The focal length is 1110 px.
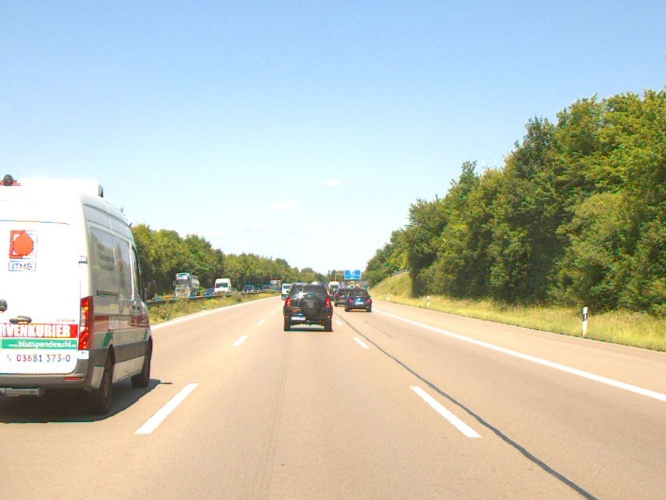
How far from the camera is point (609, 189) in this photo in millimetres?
56865

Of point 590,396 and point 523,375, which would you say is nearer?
point 590,396

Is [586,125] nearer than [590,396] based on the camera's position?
No

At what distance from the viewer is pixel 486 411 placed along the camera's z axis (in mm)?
14209

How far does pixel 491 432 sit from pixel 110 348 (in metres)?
4.59

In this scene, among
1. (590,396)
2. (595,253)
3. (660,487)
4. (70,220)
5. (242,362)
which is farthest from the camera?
(595,253)

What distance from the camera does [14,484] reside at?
331 inches

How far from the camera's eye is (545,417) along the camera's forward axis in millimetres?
13618

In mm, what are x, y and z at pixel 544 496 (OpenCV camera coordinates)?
(1578, 1754, 8231)

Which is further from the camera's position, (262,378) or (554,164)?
(554,164)

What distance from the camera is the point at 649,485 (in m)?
8.85

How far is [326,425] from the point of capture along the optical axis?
40.8 ft

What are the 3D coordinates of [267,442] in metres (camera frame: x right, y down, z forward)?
(-0.64, 1.81, 10.80)

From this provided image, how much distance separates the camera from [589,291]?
50.7 metres

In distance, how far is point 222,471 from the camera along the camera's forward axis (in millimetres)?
9181

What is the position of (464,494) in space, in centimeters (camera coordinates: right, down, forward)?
(99, 175, 829)

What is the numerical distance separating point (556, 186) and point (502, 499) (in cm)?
5374

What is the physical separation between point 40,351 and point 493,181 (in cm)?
6867

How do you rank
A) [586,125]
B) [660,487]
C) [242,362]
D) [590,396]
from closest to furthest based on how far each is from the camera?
[660,487] → [590,396] → [242,362] → [586,125]

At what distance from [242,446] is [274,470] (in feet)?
4.57

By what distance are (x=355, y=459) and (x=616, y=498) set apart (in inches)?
98.7

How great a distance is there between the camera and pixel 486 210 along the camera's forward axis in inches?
3040

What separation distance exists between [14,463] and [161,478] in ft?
4.99
